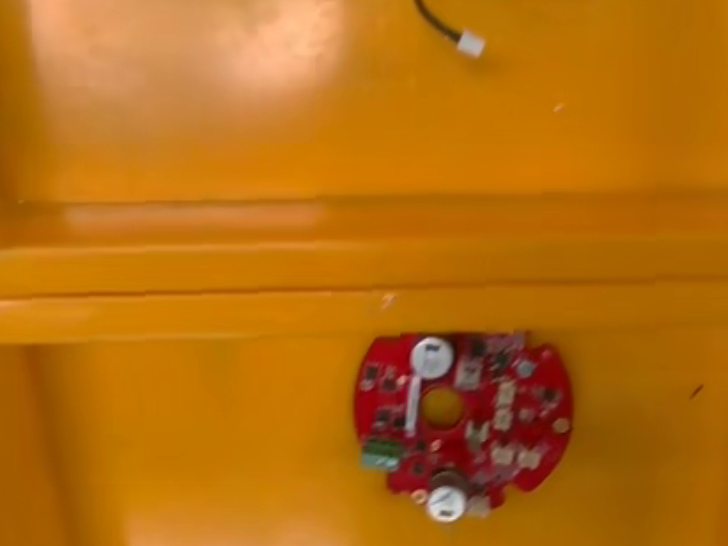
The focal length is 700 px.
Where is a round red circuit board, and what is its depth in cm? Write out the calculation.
Pixel: (514, 412)
Endpoints: (356, 428), (571, 428)
Span in pixels = 571 - 356 = 215 px
True span ≈ 8.9 cm
Depth = focal length × true span / span in pixels = 700 × 8.9 / 215 = 29.0 cm
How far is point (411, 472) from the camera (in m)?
0.30
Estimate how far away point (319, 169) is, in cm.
26.7
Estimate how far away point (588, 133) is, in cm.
26.6
